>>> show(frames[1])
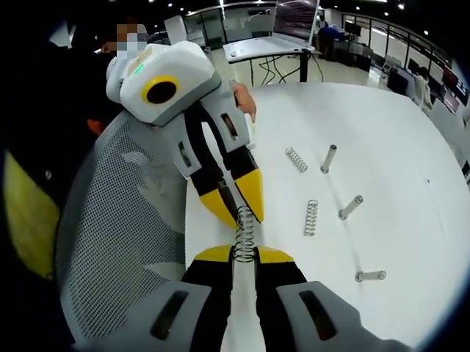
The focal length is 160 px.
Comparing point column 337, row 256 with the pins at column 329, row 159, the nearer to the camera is point column 337, row 256.
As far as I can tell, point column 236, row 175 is 131 millimetres from the camera.
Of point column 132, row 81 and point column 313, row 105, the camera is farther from point column 313, row 105.
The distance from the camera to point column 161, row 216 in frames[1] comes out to 227 millimetres.
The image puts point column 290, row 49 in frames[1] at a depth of 307 millimetres.
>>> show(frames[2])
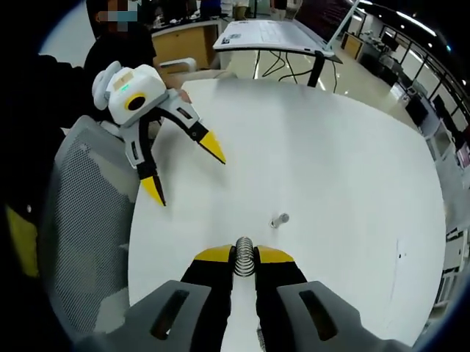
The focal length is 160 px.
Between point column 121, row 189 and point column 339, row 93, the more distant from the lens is point column 339, row 93.
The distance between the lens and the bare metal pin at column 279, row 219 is 182 millimetres.
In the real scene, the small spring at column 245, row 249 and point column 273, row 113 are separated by 297 millimetres, point to point.
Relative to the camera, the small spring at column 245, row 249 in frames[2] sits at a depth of 114 millimetres.
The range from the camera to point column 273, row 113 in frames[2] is 320 millimetres.
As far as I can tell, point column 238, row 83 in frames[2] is 369 millimetres from the camera.
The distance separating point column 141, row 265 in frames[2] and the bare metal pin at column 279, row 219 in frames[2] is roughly 237 millimetres.
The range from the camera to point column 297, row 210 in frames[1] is 218 millimetres.
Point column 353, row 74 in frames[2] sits 2010 millimetres from the camera.
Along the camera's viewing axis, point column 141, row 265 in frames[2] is 195 millimetres out.
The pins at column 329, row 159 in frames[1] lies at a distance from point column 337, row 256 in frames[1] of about 150 millimetres.
